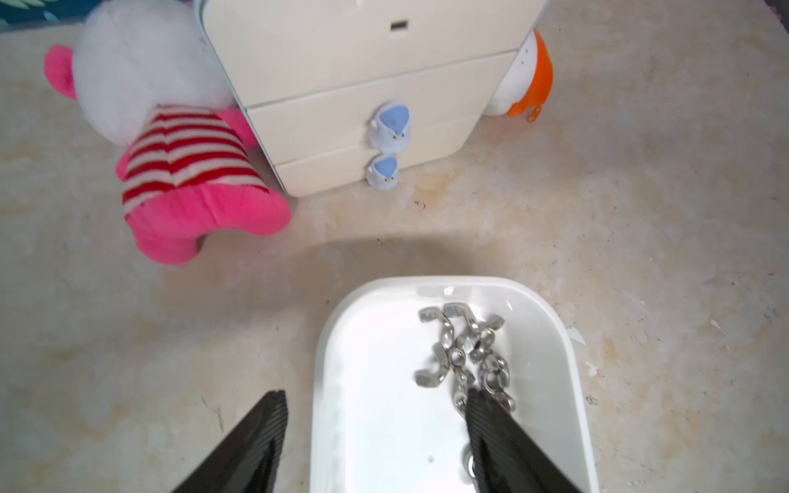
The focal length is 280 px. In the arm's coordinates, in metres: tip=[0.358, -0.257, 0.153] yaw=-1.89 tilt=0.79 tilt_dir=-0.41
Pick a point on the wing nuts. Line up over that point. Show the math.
Wing nuts: at (466, 350)
Spot straight below the gripper: (370, 369)
Error right in the image ≈ 0.081 m
Error up in the image ≈ 0.013 m
Image right, in the arm's axes = (cos(yaw), sin(yaw)) = (cos(-1.89), sin(-1.89)) = (-0.314, -0.949)
Image up, in the arm's axes = (-sin(yaw), cos(yaw)) = (0.949, -0.314)
Move = error right × image right + error up × image up = 0.081 × (-0.314, -0.949) + 0.013 × (0.949, -0.314) = (-0.013, -0.081) m
Goal = tip + move = (0.358, -0.257) + (-0.013, -0.081) = (0.345, -0.338) m
Length of the move = √((-0.013)² + (-0.081)²) = 0.082 m
Lined up before the move (within 0.02 m)? 0.082 ≥ 0.02, so no
